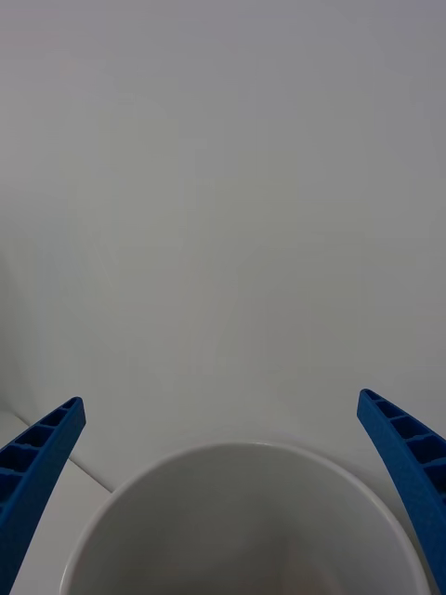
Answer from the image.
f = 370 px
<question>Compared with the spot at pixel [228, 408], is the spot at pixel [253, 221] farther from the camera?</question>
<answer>No</answer>
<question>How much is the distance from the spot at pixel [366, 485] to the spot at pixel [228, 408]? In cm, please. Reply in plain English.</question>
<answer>It's about 13.7 cm.</answer>
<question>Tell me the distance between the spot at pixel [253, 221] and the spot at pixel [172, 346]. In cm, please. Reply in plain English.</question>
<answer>Around 16.5 cm.</answer>
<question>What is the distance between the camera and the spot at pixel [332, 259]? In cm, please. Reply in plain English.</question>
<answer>25.1 cm or so.</answer>
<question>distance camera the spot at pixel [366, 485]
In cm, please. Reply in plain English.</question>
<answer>About 25.4 cm.</answer>
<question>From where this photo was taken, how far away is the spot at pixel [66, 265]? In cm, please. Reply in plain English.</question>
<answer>48.5 cm, roughly.</answer>
